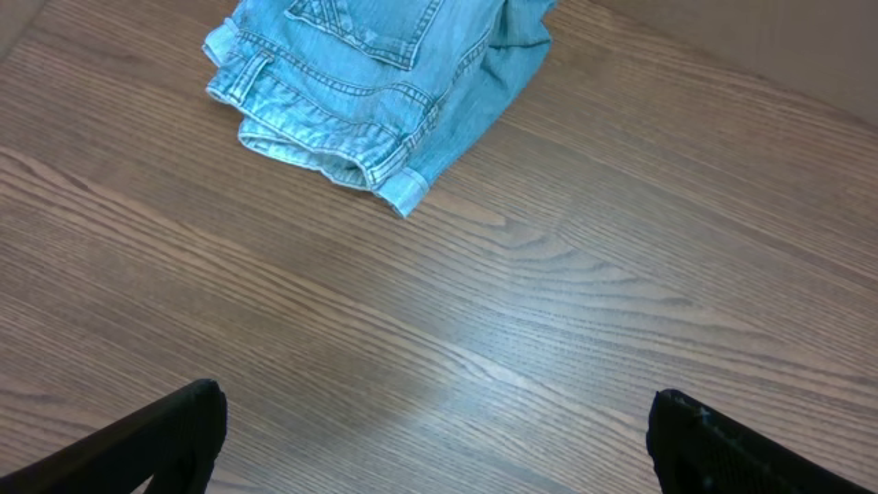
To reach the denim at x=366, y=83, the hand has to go left.
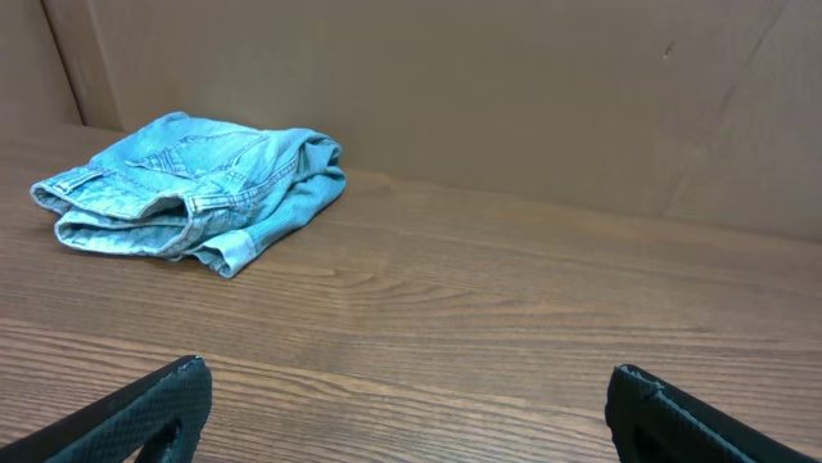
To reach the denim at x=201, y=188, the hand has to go left.
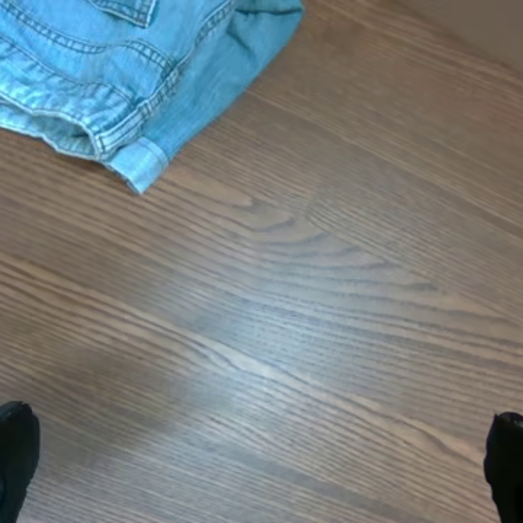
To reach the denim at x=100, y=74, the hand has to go left.
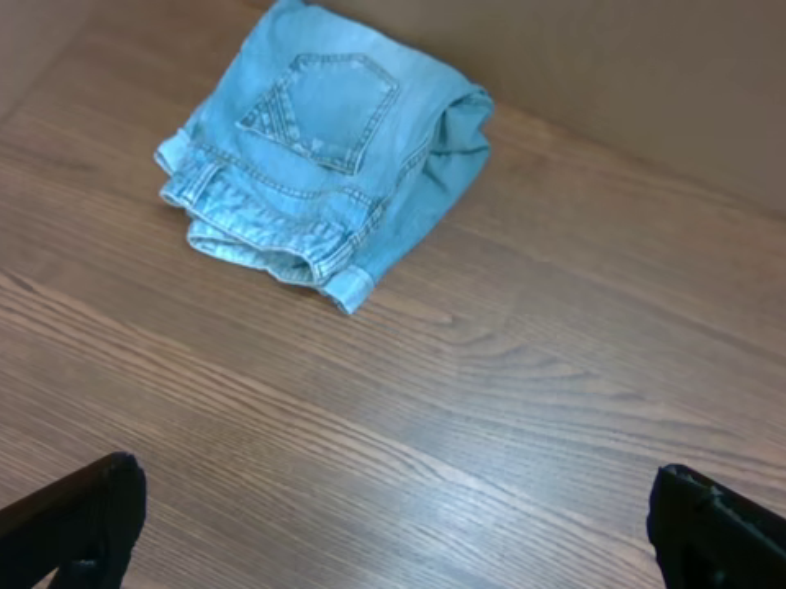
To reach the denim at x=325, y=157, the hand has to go left.
